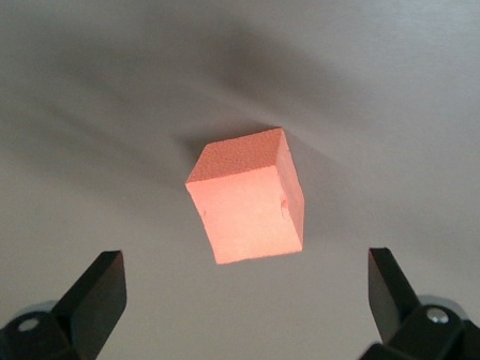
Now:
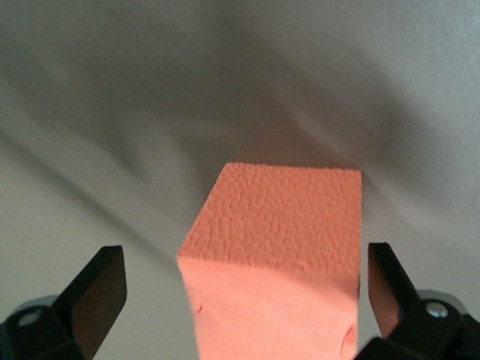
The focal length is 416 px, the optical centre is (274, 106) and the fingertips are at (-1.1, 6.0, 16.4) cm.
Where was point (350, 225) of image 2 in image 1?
[274, 149]
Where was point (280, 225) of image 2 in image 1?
[237, 159]
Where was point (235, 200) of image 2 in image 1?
[213, 157]
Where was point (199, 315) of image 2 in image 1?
[205, 217]
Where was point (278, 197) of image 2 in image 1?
[236, 150]
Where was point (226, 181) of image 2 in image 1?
[207, 151]
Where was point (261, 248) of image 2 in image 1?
[228, 170]
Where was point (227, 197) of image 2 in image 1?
[208, 157]
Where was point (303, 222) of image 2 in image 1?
[249, 155]
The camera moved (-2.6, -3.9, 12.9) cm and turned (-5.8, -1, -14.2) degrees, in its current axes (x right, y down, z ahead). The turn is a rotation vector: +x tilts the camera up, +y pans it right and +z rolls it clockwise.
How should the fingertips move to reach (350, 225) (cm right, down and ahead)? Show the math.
Same point in image 1: (274, 149)
Lens distortion: small
With the camera's turn undone = (274, 149) rotated by (5.8, 1, 14.2) degrees = (276, 107)
Disparity in y = 107 - 225 = -118 px
Pixels from centre = 107 - 106 = 1 px
Depth = (focal length * move down - pixels from centre * move ahead) / disparity = (416 * (-3.9) - 1 * 12.9) / (-118) = (-1622.4 - 12.9) / (-118) = -1635.3 / (-118) = 13.9 cm
Right of the camera = (x - centre x) * depth / focal length = (350 - 274) * 13.9 / 416 = 2.5 cm
Down from the camera = (y - centre y) * depth / focal length = (225 - 106) * 13.9 / 416 = 4.0 cm
Offset = (right, down, depth) - fingertips = (2.5, 4.0, 13.9) - (-1.1, 6.0, 16.4) = (3.6, -2.0, -2.5) cm
Would closing now pinch that exact spot? no
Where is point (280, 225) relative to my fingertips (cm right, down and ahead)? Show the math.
Same point in image 1: (237, 159)
Lens distortion: small
With the camera's turn undone = (237, 159) rotated by (5.8, 1, 14.2) degrees = (238, 107)
Disparity in y = 107 - 225 = -118 px
Pixels from centre = 107 - 106 = 1 px
Depth = (focal length * move down - pixels from centre * move ahead) / disparity = (416 * (-3.9) - 1 * 12.9) / (-118) = (-1622.4 - 12.9) / (-118) = -1635.3 / (-118) = 13.9 cm
Right of the camera = (x - centre x) * depth / focal length = (280 - 274) * 13.9 / 416 = 0.2 cm
Down from the camera = (y - centre y) * depth / focal length = (225 - 106) * 13.9 / 416 = 4.0 cm
Offset = (right, down, depth) - fingertips = (0.2, 4.0, 13.9) - (-1.1, 6.0, 16.4) = (1.3, -2.0, -2.5) cm
Would closing now pinch that exact spot? no
